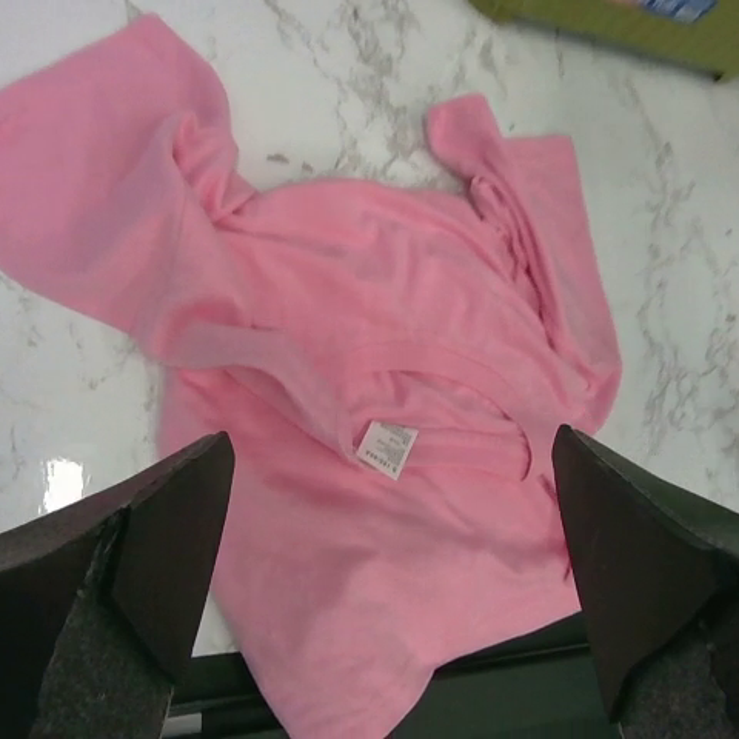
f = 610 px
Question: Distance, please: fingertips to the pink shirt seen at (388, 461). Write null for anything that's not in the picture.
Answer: 23 cm, roughly.

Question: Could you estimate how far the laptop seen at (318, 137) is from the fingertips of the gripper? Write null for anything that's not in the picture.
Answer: null

